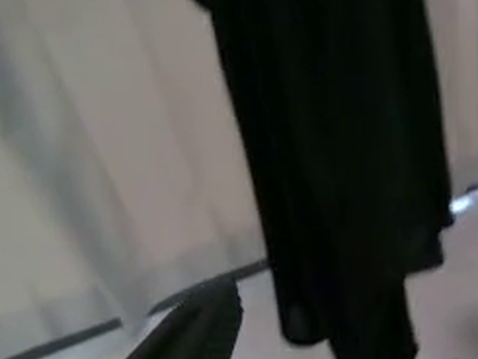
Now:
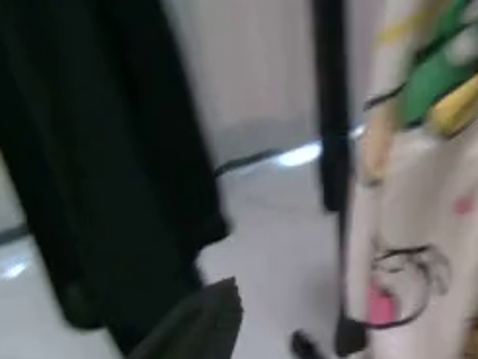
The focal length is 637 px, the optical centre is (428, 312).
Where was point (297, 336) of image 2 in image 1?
out of view
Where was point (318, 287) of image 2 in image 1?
[471, 323]
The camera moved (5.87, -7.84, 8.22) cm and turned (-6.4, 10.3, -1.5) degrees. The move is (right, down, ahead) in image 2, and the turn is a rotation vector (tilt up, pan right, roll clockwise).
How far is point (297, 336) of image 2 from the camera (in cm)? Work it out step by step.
Match in image 1: out of view, so can't triangulate
Depth by eye ≈ 114.0 cm
